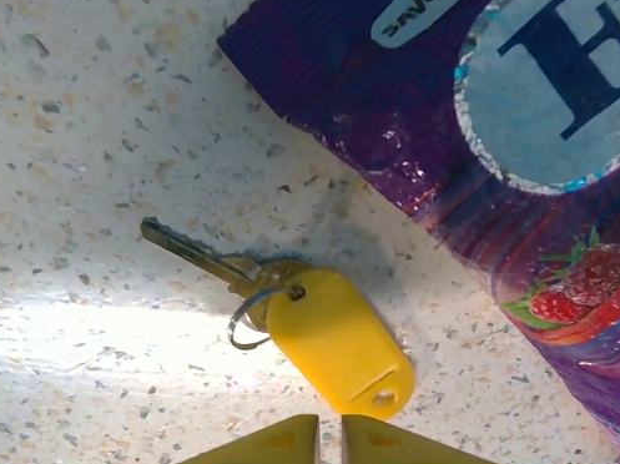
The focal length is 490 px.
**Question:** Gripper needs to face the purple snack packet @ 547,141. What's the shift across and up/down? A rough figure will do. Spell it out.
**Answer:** Four centimetres to the right, then five centimetres up

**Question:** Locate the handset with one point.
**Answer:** Handset not found

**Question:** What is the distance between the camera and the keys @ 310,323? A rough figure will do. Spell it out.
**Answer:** Eleven centimetres

